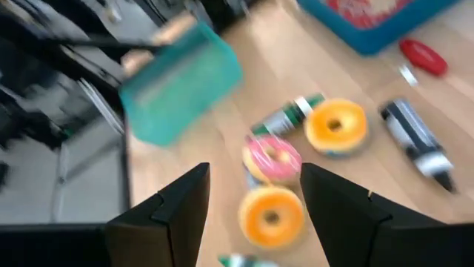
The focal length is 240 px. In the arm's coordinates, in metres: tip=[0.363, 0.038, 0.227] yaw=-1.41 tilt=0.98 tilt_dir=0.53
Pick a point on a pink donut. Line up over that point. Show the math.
Pink donut: pixel (272, 157)
Going straight down, the gripper lands at: (338, 233)
Error right in the picture ≈ -0.064 m
Error up in the picture ≈ 0.099 m
Picture right, in the arm's axes = (cos(yaw), sin(yaw)) = (cos(-1.41), sin(-1.41)) = (0.160, -0.987)
Picture up, in the arm's axes = (-sin(yaw), cos(yaw)) = (0.987, 0.160)
Move = error right × picture right + error up × picture up = -0.064 × (0.160, -0.987) + 0.099 × (0.987, 0.160) = (0.087, 0.079) m
New position = tip + move = (0.363, 0.038) + (0.087, 0.079) = (0.450, 0.117) m
Distance to move = √(0.087² + 0.079²) = 0.118 m
Lined up already (within 0.02 m)? 0.118 ≥ 0.02, so no
